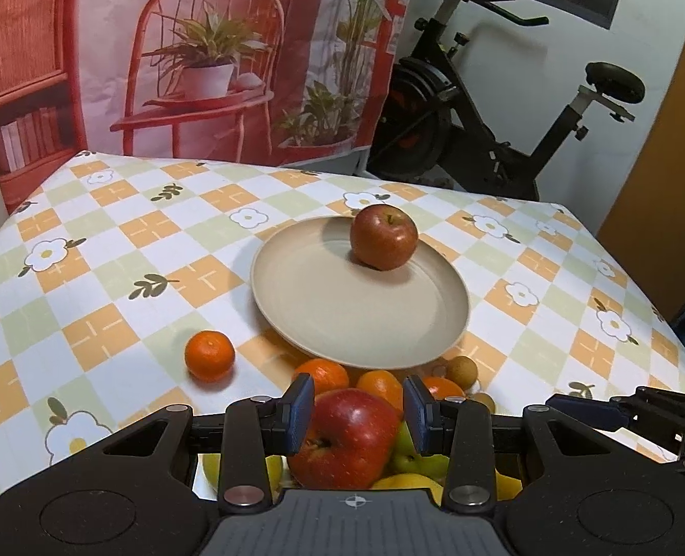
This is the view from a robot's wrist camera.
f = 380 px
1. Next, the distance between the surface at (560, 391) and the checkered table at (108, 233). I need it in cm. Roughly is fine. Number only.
49
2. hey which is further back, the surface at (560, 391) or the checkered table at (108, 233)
checkered table at (108, 233)
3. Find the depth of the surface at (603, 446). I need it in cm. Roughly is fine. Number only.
7
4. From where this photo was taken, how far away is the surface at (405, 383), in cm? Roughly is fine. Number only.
14
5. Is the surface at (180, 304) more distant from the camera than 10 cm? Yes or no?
yes
